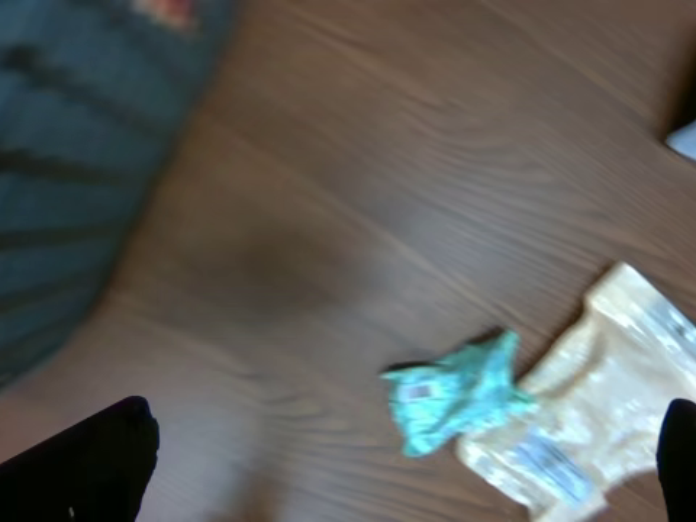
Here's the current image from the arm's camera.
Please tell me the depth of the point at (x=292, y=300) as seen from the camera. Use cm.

roughly 40.9 cm

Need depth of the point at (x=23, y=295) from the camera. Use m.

roughly 0.271 m

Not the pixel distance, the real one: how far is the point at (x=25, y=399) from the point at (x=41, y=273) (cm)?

roughly 19.4 cm

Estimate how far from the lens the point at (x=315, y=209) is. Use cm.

roughly 40.4 cm

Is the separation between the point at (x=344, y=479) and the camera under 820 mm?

yes

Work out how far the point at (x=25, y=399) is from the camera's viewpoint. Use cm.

roughly 41.1 cm

